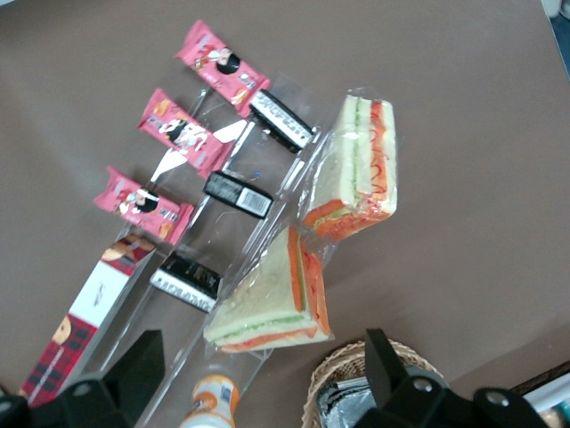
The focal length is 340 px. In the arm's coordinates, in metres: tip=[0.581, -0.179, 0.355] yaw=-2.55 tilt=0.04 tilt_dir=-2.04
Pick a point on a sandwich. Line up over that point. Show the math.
Sandwich: at (353, 193)
Going straight down, the gripper lands at: (274, 246)
Offset right in the image ≈ 0.064 m
Offset up in the image ≈ 0.056 m
Image right, in the arm's axes = (cos(yaw), sin(yaw)) = (cos(-2.55), sin(-2.55)) = (-0.830, -0.558)
Image up, in the arm's axes = (-sin(yaw), cos(yaw)) = (0.558, -0.830)
Move = offset right · image right + offset up · image up = 0.064 · (-0.830, -0.558) + 0.056 · (0.558, -0.830) = (-0.022, -0.082) m
New position = tip + move = (0.581, -0.179) + (-0.022, -0.082) = (0.559, -0.261) m
Length of the move = √((-0.022)² + (-0.082)²) = 0.085 m
Lined up before the move (within 0.02 m)? 0.085 ≥ 0.02, so no
